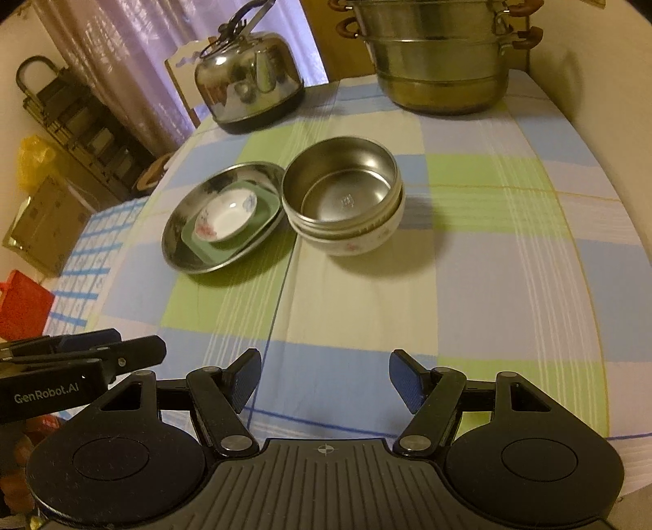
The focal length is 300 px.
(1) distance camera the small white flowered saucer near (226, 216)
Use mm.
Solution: It's 439 millimetres away.
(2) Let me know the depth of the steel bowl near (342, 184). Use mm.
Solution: Roughly 319 millimetres from the viewpoint.
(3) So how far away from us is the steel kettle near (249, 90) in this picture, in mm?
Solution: About 506 millimetres.
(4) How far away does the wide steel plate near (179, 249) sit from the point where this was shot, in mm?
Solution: I'd estimate 412 millimetres.
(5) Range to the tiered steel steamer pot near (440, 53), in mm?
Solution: Somewhere near 334 millimetres.
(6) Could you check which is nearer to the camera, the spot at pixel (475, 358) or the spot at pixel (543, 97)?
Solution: The spot at pixel (475, 358) is nearer the lens.
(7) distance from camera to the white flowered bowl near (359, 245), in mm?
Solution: I'd say 278 millimetres.
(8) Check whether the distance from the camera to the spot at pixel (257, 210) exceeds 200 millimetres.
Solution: yes
